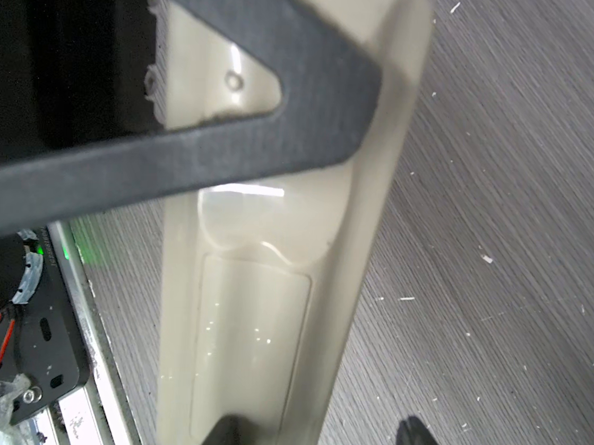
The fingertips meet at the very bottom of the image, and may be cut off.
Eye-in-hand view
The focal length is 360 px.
[INFO] the battery cover at pixel [254, 350] vert. offset from the gripper axis, wrist cam: 0.028m up
[INFO] side offset from the gripper to the battery cover at pixel [254, 350]: 0.014m to the left
[INFO] the battery cover at pixel [254, 350] z-depth: 0.081m
